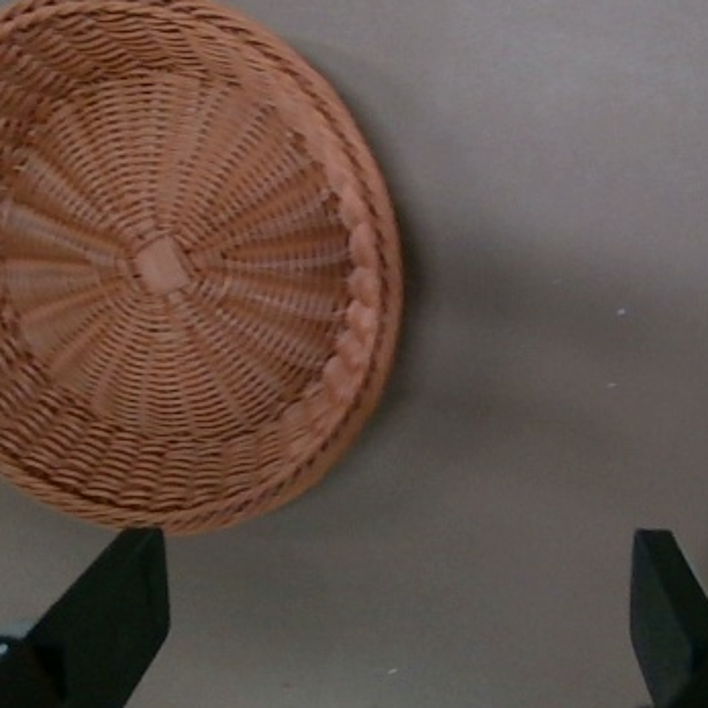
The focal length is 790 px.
where's the basket at (139,243) from the tool tip, lateral vertical and depth
[cm] Answer in a sentence.
The displacement from the fingertips to the basket at (139,243) in the end-effector frame is 17.2 centimeters left, 2.8 centimeters up and 29.9 centimeters forward.
